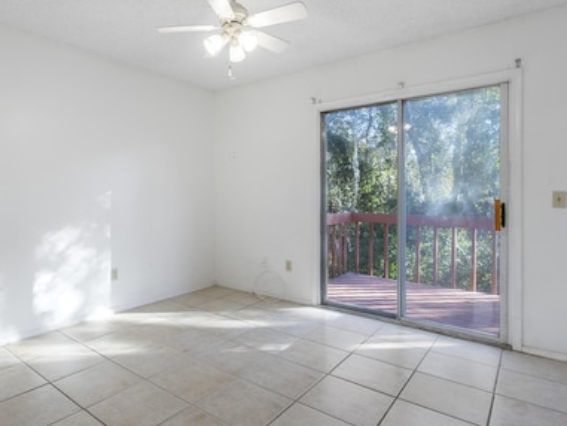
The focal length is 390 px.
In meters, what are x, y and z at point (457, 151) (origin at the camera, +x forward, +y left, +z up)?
(3.46, -1.37, 0.52)

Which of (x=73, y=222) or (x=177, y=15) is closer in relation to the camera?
(x=177, y=15)

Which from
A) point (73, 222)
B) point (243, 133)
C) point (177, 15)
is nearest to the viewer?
point (177, 15)

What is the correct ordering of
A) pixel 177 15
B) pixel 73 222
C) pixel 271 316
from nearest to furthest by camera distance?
pixel 177 15 < pixel 73 222 < pixel 271 316

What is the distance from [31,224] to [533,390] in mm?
3555

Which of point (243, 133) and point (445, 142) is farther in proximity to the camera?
point (243, 133)

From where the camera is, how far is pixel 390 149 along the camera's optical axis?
3.77 meters

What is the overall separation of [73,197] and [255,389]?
2140mm

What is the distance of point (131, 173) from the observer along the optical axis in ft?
11.9

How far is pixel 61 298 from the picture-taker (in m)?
3.04

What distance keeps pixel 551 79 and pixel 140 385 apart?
3.41 m

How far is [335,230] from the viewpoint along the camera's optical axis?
4.55 m

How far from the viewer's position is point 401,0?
106 inches

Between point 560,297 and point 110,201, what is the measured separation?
3.57 m

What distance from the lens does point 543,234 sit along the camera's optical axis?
3.13 meters

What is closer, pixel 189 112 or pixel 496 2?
pixel 496 2

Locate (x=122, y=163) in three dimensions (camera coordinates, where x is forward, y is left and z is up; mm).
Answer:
(3520, 1580, 490)

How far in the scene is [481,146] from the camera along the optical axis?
3.36 m

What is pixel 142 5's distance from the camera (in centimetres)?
241

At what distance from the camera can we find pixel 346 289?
177 inches

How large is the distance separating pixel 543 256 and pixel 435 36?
6.07ft

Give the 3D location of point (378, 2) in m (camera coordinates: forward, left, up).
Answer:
(2.69, -0.62, 1.43)

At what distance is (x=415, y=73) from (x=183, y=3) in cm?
205
